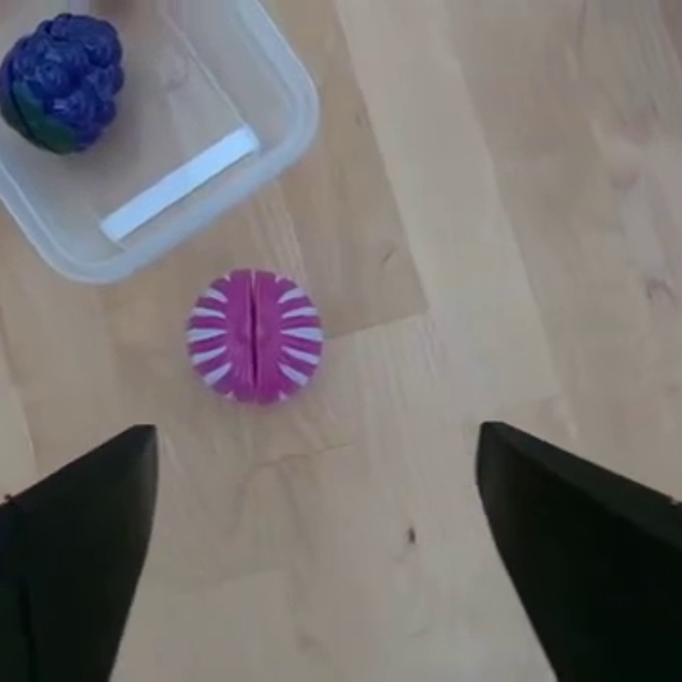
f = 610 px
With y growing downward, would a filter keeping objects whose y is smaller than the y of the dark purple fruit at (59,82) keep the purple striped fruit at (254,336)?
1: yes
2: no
2
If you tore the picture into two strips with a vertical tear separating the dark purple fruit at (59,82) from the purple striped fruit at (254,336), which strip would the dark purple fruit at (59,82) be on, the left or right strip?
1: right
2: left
2
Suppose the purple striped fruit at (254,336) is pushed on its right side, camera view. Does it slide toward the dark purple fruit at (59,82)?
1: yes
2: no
1
